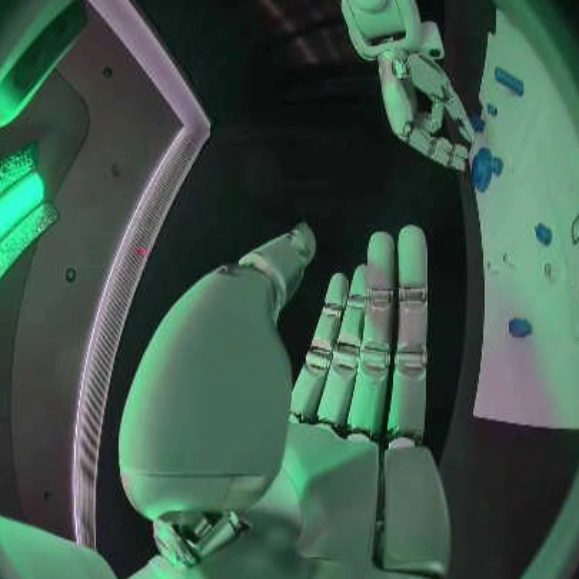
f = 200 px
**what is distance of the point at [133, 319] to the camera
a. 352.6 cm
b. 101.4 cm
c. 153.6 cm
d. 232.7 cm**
b

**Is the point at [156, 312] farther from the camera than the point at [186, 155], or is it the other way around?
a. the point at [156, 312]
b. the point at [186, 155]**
b

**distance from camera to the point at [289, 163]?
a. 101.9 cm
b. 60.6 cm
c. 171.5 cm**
a

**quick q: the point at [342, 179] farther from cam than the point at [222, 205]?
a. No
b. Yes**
a

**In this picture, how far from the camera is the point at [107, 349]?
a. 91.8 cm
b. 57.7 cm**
a

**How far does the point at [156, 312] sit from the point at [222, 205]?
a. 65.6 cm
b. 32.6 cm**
a

